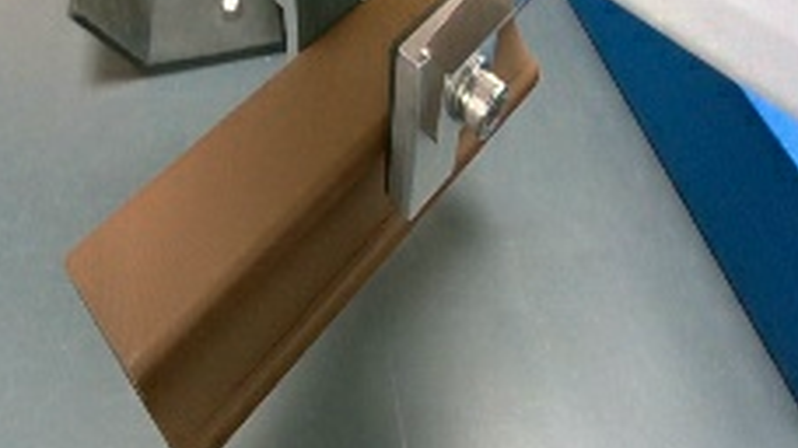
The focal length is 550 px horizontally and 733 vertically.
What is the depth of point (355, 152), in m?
0.129
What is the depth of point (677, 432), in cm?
19.6
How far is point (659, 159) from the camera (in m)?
0.250
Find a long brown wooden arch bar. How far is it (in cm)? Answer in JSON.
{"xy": [211, 281], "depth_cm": 11.3}
